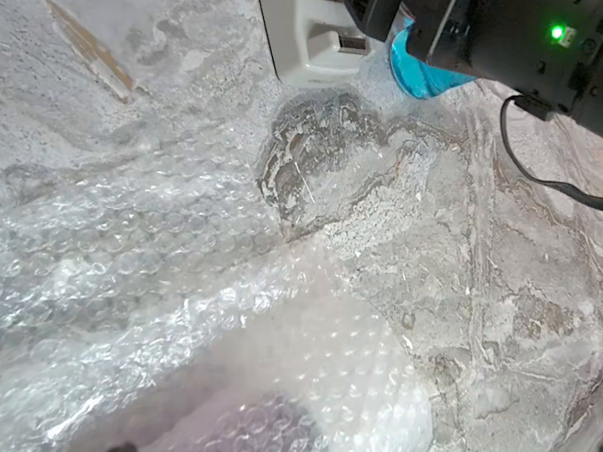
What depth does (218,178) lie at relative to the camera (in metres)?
0.27

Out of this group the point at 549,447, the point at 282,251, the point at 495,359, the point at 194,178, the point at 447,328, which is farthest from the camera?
the point at 549,447

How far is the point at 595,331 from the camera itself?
51.7 cm

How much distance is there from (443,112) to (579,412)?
12.11 inches

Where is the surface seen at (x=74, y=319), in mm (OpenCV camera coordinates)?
(-90, 34, 226)

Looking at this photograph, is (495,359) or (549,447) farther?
(549,447)

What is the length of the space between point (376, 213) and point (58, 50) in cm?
19.9

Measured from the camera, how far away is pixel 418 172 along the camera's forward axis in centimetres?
36.7

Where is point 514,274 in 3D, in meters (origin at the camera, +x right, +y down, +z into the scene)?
(0.189, 0.040, 0.431)

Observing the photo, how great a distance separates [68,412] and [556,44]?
234 mm

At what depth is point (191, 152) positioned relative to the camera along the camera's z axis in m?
0.26

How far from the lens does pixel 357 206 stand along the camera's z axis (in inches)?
12.88

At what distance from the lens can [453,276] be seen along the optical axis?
0.38 m

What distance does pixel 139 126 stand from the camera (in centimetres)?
24.8

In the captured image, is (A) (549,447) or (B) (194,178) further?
(A) (549,447)

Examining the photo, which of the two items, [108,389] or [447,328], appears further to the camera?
[447,328]

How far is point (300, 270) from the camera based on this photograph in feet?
0.96

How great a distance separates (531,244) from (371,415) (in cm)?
29.0

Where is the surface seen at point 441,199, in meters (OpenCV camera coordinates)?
(0.109, -0.020, 0.380)

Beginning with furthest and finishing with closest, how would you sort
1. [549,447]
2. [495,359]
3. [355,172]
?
[549,447] → [495,359] → [355,172]

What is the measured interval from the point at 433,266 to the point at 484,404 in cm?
11.1

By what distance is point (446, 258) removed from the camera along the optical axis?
14.84 inches

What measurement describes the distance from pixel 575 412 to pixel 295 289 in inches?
13.73
